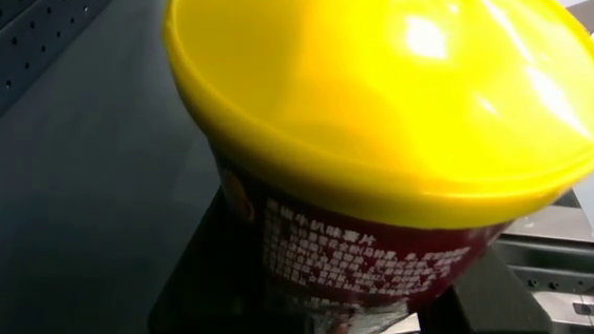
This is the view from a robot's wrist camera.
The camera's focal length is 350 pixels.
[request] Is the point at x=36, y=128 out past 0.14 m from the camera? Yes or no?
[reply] Yes
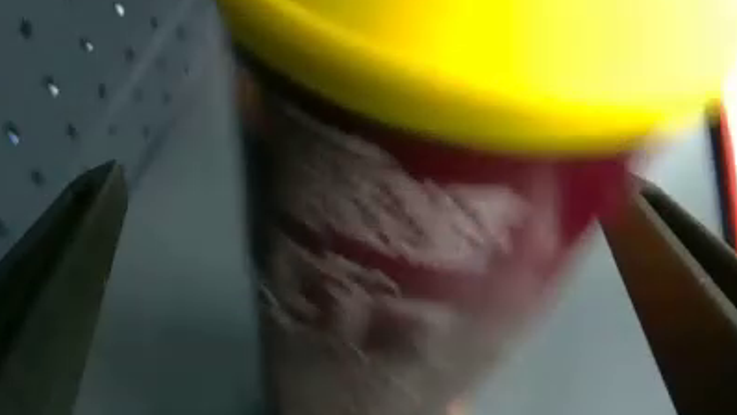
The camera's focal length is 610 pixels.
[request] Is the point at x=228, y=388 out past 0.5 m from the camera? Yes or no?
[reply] No
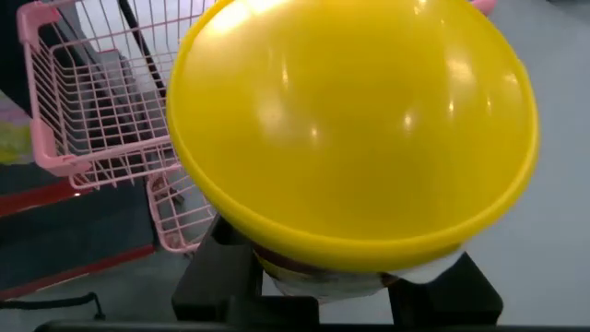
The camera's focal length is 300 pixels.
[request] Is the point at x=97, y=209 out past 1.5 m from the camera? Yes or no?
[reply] No
